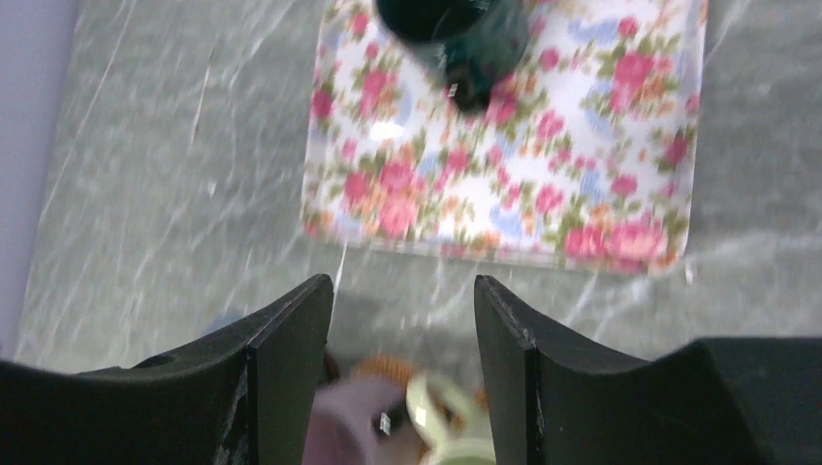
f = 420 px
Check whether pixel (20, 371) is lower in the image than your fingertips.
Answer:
Yes.
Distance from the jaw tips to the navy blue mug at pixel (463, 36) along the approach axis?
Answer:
163 mm.
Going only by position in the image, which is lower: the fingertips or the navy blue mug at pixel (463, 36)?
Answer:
The fingertips.
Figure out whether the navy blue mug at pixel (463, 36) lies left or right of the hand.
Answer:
Right.
